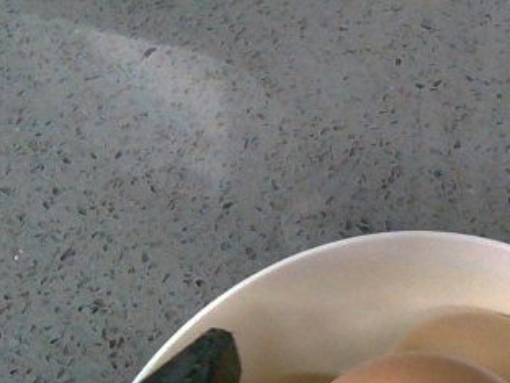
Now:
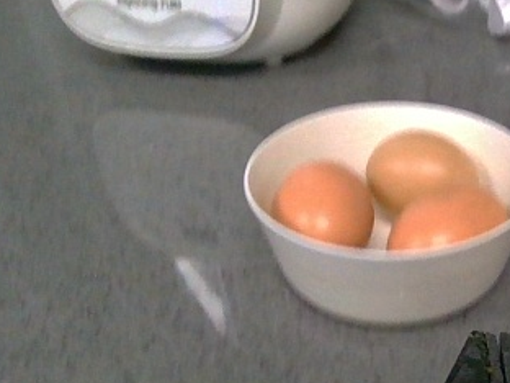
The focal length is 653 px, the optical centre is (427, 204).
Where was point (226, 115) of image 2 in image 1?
[175, 80]
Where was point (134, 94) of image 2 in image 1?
[39, 11]
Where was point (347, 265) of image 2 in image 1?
out of view
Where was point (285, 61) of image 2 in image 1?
out of view
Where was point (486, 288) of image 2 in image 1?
out of view
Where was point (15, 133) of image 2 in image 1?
out of view
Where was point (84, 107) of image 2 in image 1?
out of view
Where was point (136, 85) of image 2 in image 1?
out of view
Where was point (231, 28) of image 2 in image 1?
out of view
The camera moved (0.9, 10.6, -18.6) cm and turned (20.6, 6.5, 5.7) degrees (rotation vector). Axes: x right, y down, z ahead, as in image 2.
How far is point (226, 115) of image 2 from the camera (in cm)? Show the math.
In image 1: (175, 80)
Lens distortion: small
Corrected for the turn = (175, 80) rotated by (-20.6, -6.5, -5.7) degrees = (84, 348)
Shift in y = 348 - 115 = 233 px
Pixels from centre = 348 - 204 = 144 px
Depth = (focal length * move down - pixels from centre * move ahead) / shift = (653 * 10.6 - 144 * (-18.6)) / 233 = (6921.8 - (-2678.4)) / 233 = 9600.2 / 233 = 41.2 cm
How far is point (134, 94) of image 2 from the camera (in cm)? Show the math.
In image 1: (39, 11)
Lens distortion: too large to triangulate
Estimated depth: about 43.3 cm
